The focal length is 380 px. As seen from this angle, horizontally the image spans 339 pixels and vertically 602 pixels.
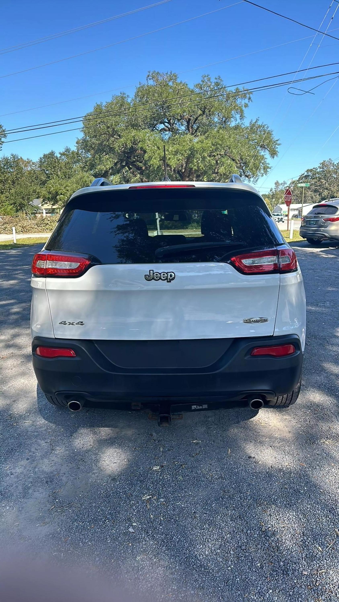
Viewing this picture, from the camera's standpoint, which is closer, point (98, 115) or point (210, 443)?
point (210, 443)

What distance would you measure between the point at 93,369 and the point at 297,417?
1.76m

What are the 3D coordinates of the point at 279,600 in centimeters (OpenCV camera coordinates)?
(47, 127, 161)

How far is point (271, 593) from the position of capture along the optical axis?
1640 mm

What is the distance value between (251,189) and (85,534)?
223 cm

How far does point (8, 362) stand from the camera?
4285 millimetres

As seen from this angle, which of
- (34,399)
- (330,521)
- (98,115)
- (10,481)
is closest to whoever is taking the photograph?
(330,521)

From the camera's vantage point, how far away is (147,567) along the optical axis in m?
1.77

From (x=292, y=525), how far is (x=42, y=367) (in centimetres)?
168

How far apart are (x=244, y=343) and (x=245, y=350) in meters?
0.04

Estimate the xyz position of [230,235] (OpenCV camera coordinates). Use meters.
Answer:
(0.38, -0.41, 2.36)

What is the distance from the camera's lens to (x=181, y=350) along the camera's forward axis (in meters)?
2.28

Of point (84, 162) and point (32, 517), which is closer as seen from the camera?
point (32, 517)

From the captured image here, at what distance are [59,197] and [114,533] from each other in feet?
139

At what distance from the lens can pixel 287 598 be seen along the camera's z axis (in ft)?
5.30

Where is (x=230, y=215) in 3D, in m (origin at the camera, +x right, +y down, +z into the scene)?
(0.40, -0.55, 2.45)

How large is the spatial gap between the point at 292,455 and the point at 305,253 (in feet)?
37.7

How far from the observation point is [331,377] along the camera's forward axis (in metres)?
3.74

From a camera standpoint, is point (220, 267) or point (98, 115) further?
point (98, 115)

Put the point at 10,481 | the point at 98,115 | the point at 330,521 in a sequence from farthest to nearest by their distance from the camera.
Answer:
the point at 98,115 → the point at 10,481 → the point at 330,521

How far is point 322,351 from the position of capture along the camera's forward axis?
4.39m

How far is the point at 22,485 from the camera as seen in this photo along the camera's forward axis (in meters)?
2.32

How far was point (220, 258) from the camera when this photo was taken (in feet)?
7.28
